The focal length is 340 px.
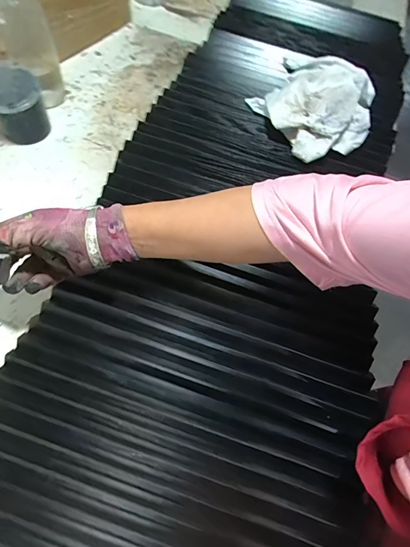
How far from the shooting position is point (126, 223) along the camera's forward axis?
0.341m

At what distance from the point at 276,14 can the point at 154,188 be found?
0.567m

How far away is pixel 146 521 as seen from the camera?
315mm

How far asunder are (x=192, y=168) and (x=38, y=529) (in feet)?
1.503

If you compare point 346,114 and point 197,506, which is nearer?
point 197,506

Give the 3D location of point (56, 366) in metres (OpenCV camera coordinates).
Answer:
(-0.159, 0.099, 0.363)

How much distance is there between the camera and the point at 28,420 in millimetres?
337

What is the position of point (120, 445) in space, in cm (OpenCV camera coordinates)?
(-8.5, 17.3, 34.2)

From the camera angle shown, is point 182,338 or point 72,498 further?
point 182,338

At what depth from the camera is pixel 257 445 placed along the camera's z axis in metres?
0.349

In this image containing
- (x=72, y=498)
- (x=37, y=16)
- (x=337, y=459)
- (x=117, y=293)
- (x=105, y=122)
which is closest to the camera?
(x=72, y=498)

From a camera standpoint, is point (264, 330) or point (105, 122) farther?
point (105, 122)

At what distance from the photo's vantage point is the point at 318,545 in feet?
1.034

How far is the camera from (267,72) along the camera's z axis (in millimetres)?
636

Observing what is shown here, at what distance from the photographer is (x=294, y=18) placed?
740mm

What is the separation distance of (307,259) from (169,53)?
0.620 meters

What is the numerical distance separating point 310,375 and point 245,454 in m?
0.113

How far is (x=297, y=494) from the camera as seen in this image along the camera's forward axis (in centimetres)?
33.3

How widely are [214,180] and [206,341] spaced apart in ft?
0.818

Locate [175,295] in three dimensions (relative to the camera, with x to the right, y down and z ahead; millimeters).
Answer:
(-36, 27, 415)

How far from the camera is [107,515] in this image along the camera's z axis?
31.5cm

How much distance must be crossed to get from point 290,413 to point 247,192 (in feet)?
0.794

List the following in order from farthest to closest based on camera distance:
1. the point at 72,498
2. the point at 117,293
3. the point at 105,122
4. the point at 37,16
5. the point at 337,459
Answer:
the point at 105,122, the point at 37,16, the point at 117,293, the point at 337,459, the point at 72,498
